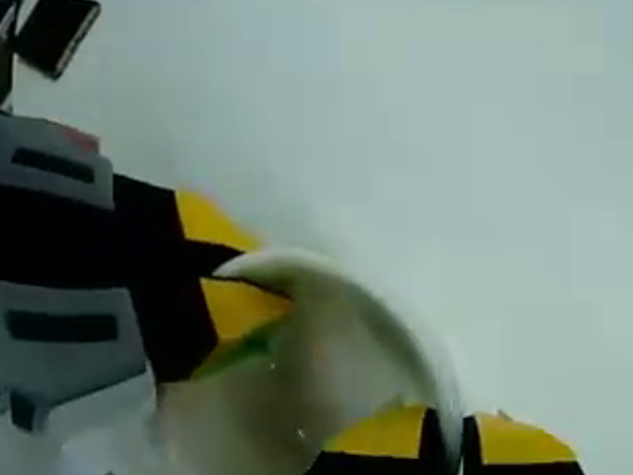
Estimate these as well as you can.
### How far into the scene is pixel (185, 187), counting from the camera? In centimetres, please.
23.0

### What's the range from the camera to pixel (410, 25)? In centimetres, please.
19.6

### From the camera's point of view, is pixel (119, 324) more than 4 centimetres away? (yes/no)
Yes.

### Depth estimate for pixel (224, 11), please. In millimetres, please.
250

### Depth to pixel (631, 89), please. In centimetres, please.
14.8

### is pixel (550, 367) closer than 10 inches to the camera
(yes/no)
Yes.

